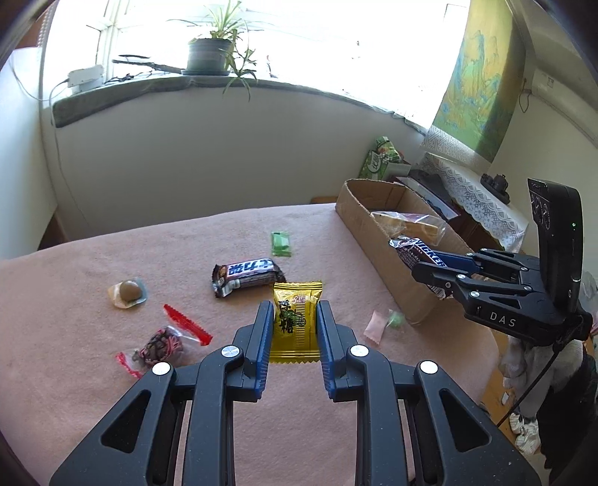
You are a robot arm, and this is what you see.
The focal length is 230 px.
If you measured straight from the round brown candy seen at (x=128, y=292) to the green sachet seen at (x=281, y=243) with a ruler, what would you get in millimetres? 203 mm
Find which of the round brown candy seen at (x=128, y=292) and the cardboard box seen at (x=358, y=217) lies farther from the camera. the cardboard box
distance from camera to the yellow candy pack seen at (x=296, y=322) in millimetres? 113 mm
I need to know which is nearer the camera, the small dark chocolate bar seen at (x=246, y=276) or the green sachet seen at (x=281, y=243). the small dark chocolate bar
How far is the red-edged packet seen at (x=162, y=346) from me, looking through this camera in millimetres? 153 mm
